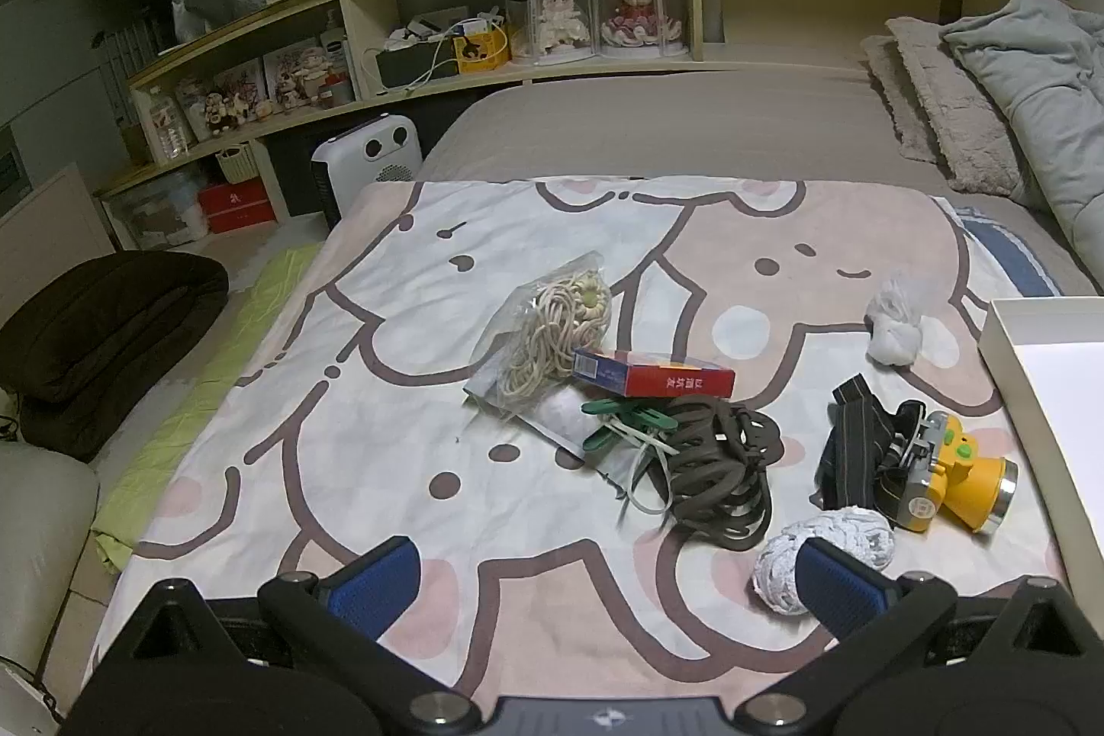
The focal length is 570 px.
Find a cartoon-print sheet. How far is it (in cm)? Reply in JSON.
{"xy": [320, 403], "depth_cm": 38.8}
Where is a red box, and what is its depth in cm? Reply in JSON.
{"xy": [653, 376], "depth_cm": 32.8}
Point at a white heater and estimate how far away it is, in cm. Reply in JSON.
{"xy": [369, 162], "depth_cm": 95.7}
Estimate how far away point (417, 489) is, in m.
0.340
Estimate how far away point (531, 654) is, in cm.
26.3
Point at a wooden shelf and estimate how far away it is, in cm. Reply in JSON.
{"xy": [812, 3], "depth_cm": 100.5}
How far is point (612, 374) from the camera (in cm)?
33.1
